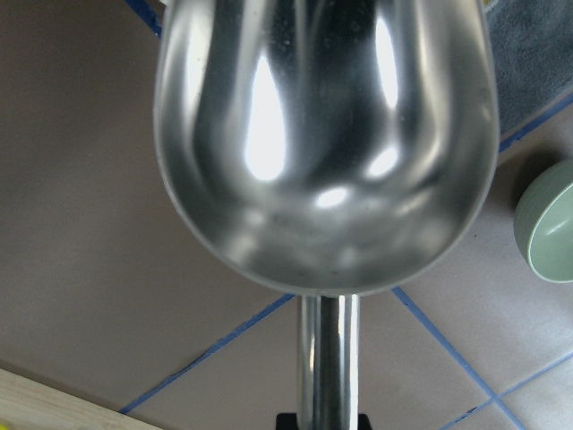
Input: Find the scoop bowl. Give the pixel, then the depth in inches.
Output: (328, 134), 5 inches
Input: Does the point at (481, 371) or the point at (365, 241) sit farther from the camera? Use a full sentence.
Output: Seen from the camera, of the point at (481, 371) and the point at (365, 241) the further one is the point at (481, 371).
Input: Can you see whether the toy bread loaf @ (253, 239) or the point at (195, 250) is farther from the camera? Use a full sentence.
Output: This image doesn't seem to have a toy bread loaf in it.
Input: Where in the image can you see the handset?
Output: I don't see the handset anywhere in the frame.
